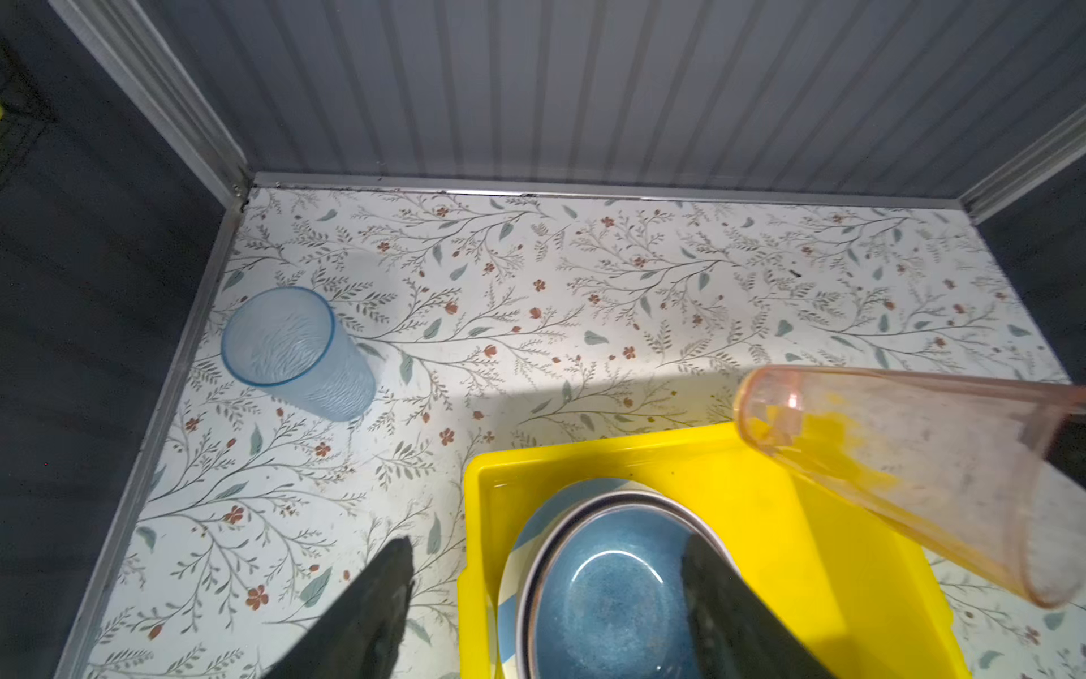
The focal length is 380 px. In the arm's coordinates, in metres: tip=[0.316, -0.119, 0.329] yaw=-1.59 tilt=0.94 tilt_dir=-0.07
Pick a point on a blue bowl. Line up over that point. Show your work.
Blue bowl: pixel (606, 593)
Where the gripper would land: (516, 551)
Offset right in the picture ≈ 0.067 m
Offset up in the picture ≈ -0.027 m
Picture right, in the arm's axes = (cos(yaw), sin(yaw)) = (cos(-1.59), sin(-1.59)) = (-0.019, -1.000)
Picture up, in the arm's axes = (-sin(yaw), cos(yaw)) = (1.000, -0.019)
Move = offset right × picture right + offset up × picture up = 0.067 × (-0.019, -1.000) + (-0.027) × (1.000, -0.019) = (-0.028, -0.066) m
New position = tip + move = (0.316, -0.119) + (-0.028, -0.066) = (0.288, -0.185) m
Distance to move = √((-0.028)² + (-0.066)²) = 0.072 m
Lined up before the move (within 0.02 m)? 0.072 ≥ 0.02, so no
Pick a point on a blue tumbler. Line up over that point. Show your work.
Blue tumbler: pixel (300, 354)
Where the gripper would land: (516, 551)
Offset right in the picture ≈ -0.222 m
Offset up in the picture ≈ 0.166 m
Picture right, in the arm's axes = (cos(yaw), sin(yaw)) = (cos(-1.59), sin(-1.59)) = (-0.019, -1.000)
Picture up, in the arm's axes = (-sin(yaw), cos(yaw)) = (1.000, -0.019)
Move = offset right × picture right + offset up × picture up = -0.222 × (-0.019, -1.000) + 0.166 × (1.000, -0.019) = (0.170, 0.219) m
New position = tip + move = (0.316, -0.119) + (0.170, 0.219) = (0.486, 0.100) m
Distance to move = √(0.170² + 0.219²) = 0.277 m
Lined up before the move (within 0.02 m)? 0.277 ≥ 0.02, so no
